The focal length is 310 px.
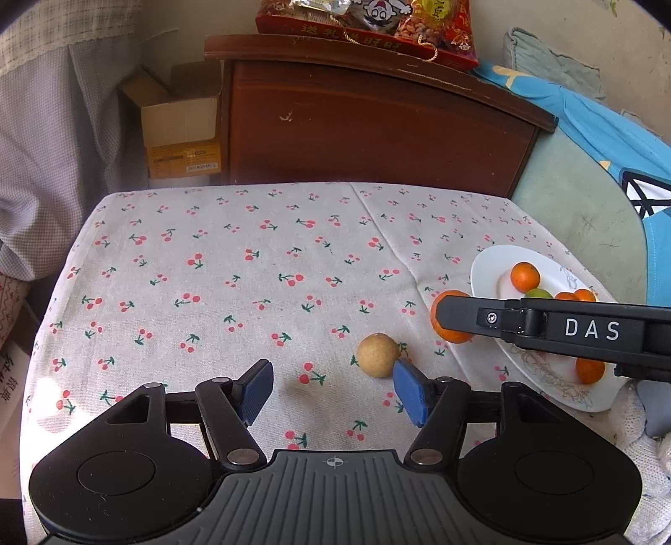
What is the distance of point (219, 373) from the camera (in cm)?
16.8

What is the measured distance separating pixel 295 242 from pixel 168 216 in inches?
5.00

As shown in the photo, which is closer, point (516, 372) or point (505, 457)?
point (505, 457)

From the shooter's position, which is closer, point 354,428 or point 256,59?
point 354,428

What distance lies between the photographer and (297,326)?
0.667ft

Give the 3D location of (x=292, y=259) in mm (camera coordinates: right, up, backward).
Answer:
(-35, 24, -247)

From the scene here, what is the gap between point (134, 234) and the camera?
0.773 feet

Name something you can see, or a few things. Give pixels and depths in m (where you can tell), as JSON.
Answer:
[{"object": "red snack bag", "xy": [369, 21]}, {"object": "cardboard box", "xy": [180, 122], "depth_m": 0.376}, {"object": "dark wooden cabinet", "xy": [377, 125], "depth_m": 0.334}, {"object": "tan round fruit", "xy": [378, 354], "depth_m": 0.177}, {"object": "blue cloth", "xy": [607, 125]}]

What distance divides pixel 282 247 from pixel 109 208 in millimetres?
193

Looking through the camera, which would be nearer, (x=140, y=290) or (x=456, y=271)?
(x=140, y=290)

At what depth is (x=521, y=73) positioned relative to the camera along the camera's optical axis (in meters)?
0.396

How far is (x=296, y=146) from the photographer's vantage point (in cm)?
33.6

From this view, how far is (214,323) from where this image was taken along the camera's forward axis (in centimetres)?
19.2

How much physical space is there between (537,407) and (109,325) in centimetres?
23.3

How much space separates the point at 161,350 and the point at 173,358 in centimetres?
1.0

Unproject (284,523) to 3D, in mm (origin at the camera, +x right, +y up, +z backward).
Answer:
(-9, -40, -42)

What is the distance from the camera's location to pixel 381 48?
16.77 inches

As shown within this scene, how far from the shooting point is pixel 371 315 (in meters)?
0.222
